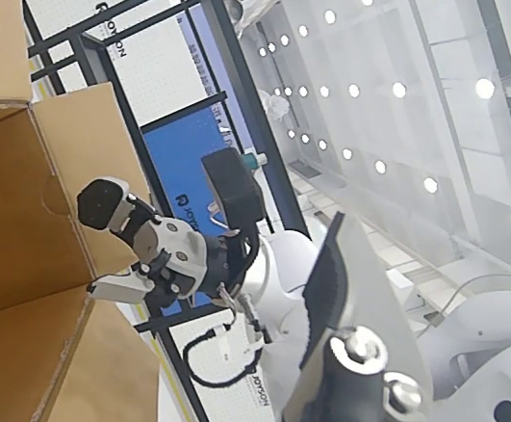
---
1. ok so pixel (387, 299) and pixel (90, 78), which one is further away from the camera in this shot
pixel (90, 78)
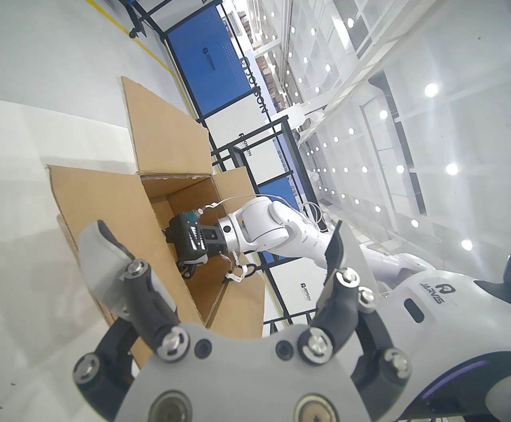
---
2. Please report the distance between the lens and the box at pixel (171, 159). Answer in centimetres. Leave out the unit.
30.9
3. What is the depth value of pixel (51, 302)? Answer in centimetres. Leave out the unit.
22.2
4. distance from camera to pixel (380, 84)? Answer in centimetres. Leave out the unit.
417.5
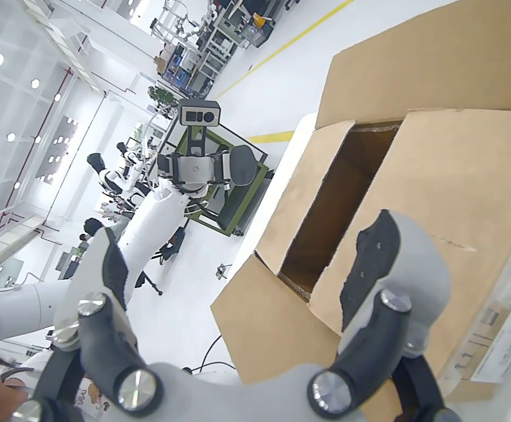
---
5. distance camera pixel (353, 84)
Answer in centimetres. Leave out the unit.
36.2
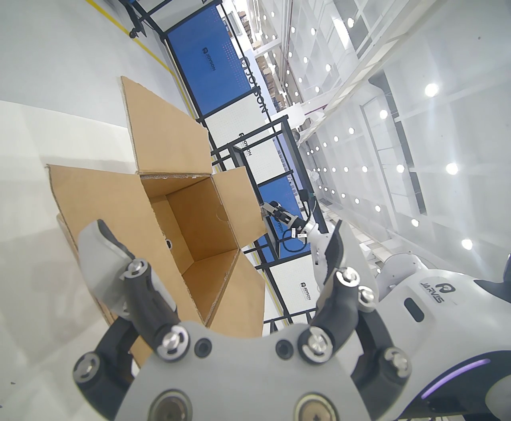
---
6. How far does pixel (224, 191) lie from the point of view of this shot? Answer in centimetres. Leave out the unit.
54.8
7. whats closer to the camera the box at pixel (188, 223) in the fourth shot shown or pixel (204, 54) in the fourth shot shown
box at pixel (188, 223) in the fourth shot shown
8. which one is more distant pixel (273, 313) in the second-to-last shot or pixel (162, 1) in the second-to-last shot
pixel (162, 1) in the second-to-last shot
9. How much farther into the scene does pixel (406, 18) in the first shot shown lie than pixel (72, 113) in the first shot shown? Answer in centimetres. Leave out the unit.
531.8
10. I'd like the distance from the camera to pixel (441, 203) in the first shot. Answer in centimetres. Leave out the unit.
673.4
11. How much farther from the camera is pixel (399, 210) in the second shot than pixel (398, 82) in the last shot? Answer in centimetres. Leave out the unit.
118.3
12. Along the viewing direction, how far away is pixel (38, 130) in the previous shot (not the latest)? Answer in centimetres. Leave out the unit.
551.9
